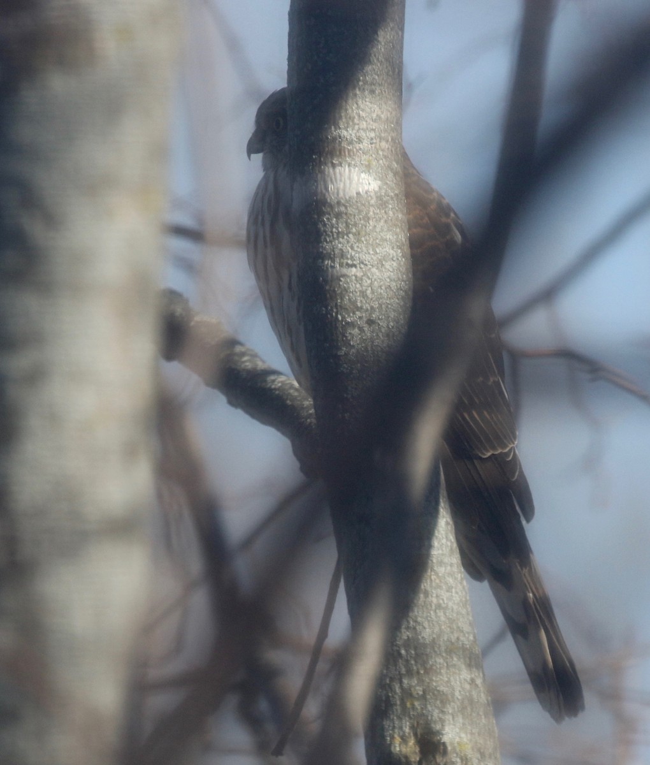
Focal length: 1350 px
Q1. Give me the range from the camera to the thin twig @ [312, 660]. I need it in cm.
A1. Around 82 centimetres.

